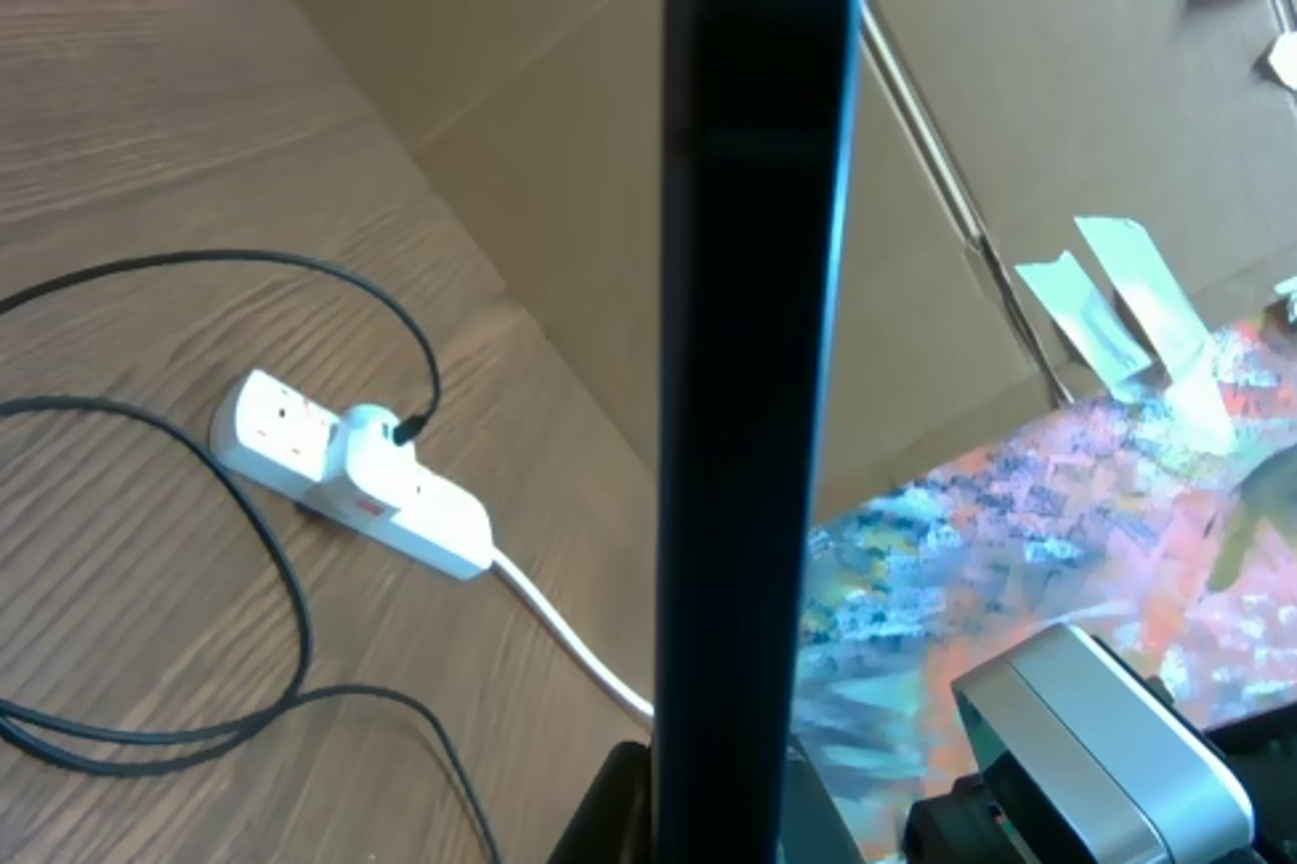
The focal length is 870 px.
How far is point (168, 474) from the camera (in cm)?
44.7
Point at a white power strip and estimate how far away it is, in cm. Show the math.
Pixel: (320, 455)
Endpoints: (339, 519), (389, 413)
Size in the image = √((389 - 339)² + (519 - 413)²) = 117 px
Physical size ≈ 7.0 cm
Depth = focal length × physical size / size in the image = 870 × 7.0 / 117 = 52.1 cm
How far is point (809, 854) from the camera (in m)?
0.07
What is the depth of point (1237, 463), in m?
0.99
